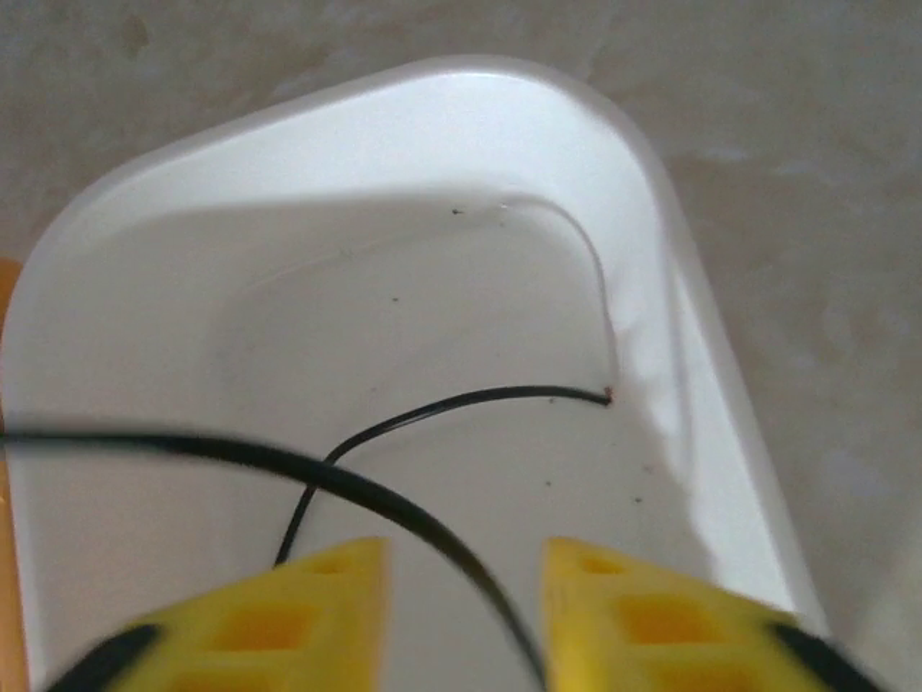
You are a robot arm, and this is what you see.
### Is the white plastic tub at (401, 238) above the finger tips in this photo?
Yes.

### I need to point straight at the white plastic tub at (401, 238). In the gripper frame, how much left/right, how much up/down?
The gripper should go 2.0 centimetres to the left and 2.4 centimetres up.

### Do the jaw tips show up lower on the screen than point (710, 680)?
No.

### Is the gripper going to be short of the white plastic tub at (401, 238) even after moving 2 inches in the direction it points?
Yes.

